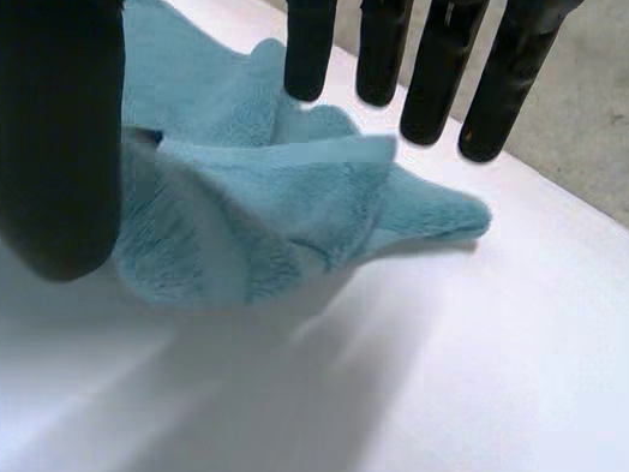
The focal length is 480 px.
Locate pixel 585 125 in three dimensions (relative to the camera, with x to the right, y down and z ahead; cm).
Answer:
(34.9, -14.2, 60.7)

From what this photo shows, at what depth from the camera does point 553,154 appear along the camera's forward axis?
2.088 ft

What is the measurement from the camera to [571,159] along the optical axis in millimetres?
629

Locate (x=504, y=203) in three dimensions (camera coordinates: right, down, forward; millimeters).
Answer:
(218, -37, 545)

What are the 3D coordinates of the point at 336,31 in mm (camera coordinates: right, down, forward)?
(34, -317, 721)

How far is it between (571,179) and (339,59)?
1.188 ft

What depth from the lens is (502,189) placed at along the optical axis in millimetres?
573

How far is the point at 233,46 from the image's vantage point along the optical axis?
587mm

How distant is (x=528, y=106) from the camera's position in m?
0.63

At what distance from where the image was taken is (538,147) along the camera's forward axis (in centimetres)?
64.2

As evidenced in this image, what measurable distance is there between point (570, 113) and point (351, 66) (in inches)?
11.85

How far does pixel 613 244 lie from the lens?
0.56 meters

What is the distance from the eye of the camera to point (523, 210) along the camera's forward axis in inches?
21.36

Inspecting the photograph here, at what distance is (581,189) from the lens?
2.086 feet
